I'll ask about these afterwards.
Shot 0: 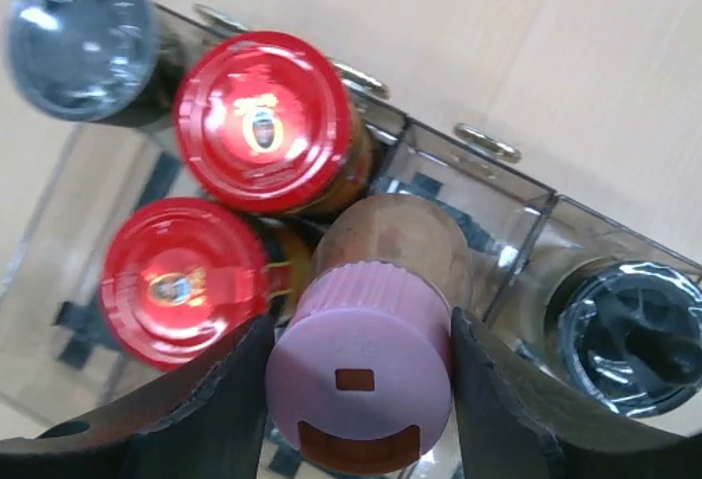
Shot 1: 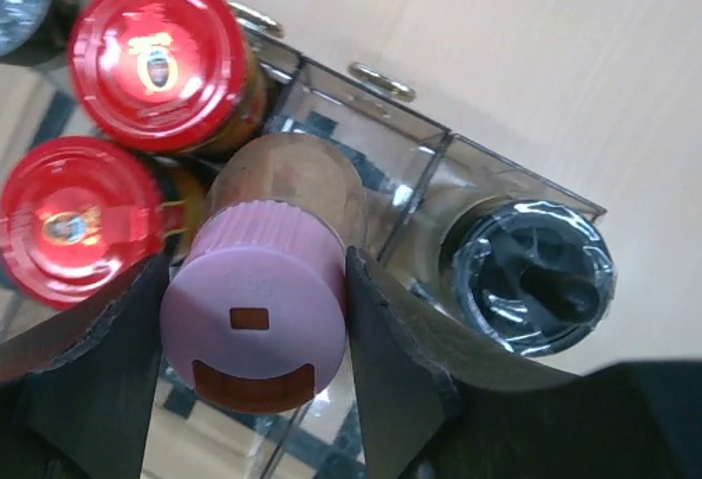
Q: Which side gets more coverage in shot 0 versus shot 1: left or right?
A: left
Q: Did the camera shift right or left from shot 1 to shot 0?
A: left
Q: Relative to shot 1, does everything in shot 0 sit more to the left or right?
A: right
